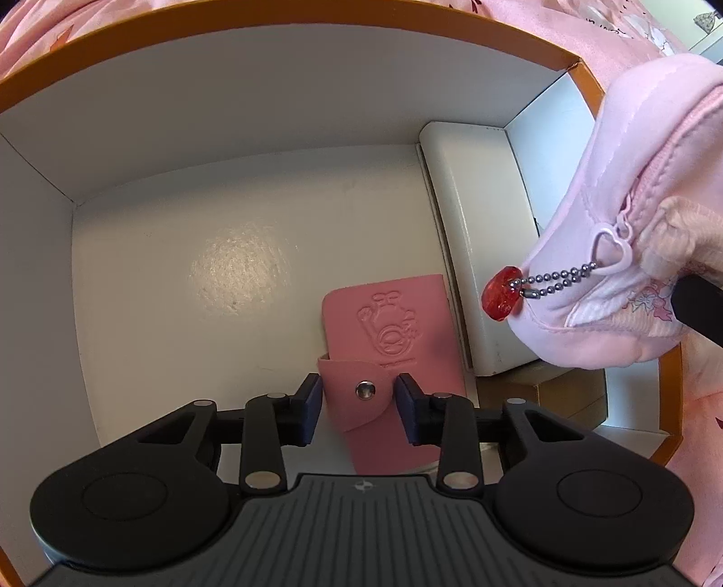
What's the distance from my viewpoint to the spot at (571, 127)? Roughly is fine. Roughly 14 centimeters from the viewpoint.
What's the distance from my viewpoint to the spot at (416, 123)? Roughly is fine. Roughly 18 centimeters from the viewpoint.
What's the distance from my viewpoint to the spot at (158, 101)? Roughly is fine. Roughly 11 centimeters from the viewpoint.
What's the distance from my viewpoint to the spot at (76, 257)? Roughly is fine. Roughly 14 centimeters from the viewpoint.
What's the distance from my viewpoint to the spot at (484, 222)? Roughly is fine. Roughly 17 centimeters from the viewpoint.
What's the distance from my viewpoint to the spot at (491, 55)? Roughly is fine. Roughly 12 centimeters from the viewpoint.
